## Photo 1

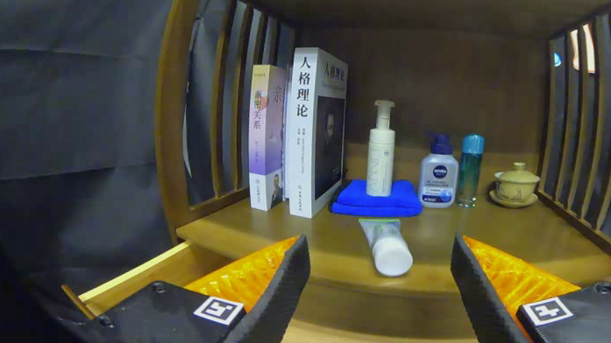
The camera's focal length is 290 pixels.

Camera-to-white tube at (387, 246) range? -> 26 cm.
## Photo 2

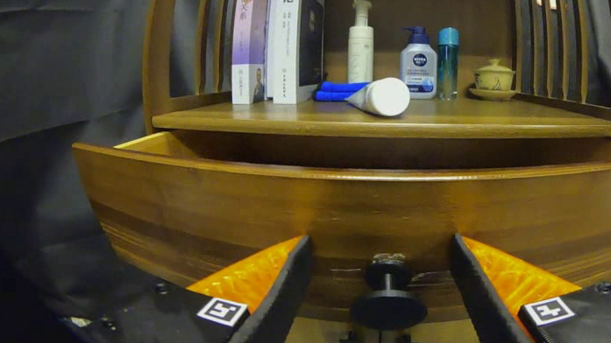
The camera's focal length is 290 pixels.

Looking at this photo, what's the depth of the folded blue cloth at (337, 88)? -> 40 cm.
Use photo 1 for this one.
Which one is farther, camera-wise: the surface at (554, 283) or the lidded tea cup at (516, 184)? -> The lidded tea cup at (516, 184).
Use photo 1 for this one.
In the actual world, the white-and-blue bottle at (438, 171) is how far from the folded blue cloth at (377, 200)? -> 11 cm.
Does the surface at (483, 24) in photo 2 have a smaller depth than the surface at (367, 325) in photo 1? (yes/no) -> No.
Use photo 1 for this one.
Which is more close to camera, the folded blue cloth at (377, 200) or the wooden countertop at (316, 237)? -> The wooden countertop.
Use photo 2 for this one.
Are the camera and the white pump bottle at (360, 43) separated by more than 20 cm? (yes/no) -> Yes.
